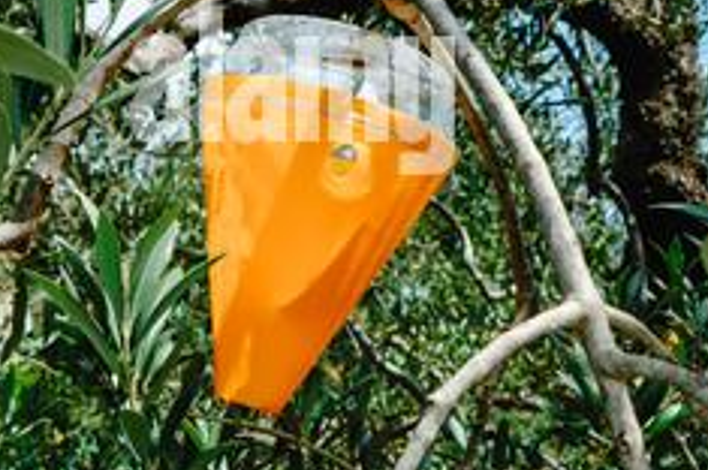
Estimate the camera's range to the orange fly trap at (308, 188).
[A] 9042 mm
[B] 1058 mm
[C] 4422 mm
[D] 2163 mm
B

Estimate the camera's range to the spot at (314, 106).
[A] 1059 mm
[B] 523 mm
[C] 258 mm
A

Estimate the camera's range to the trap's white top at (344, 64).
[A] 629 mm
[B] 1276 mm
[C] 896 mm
B

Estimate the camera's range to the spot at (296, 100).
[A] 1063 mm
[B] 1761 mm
A

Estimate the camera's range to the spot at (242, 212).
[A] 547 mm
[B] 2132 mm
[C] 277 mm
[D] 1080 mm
D

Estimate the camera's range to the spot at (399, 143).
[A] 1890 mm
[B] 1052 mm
B

